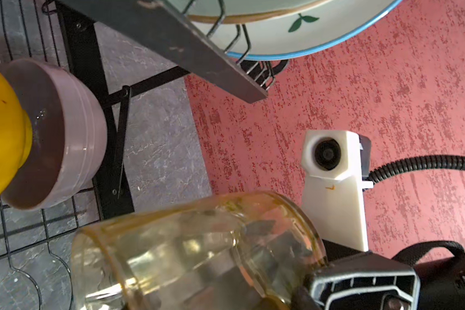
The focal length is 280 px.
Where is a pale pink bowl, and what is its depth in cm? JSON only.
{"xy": [64, 110], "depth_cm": 19.7}
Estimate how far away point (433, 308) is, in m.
0.185
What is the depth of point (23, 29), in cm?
32.3
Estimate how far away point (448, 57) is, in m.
0.581
